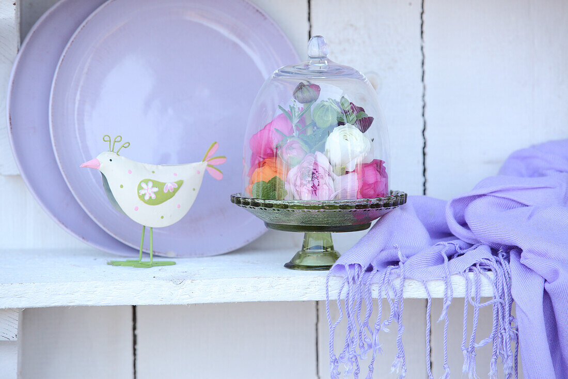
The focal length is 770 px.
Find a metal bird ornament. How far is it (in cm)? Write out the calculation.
Location: (151, 190)
Endpoints: (107, 194), (221, 177)
Span in pixels = √((221 - 107)² + (194 - 177)²) = 115 px
Actual span ≈ 14.0 cm
Distance from the camera = focal length × actual span / span in pixels = 770 × 14.0 / 115 = 93.7 cm
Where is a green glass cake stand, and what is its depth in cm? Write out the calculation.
Location: (319, 223)
Endpoints: (232, 202), (404, 202)
Span in pixels = 404 - 232 = 172 px
Actual span ≈ 19.7 cm
Distance from the camera = focal length × actual span / span in pixels = 770 × 19.7 / 172 = 88.2 cm
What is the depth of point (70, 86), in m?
1.034
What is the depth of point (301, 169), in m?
0.863
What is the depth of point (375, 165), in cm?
89.0
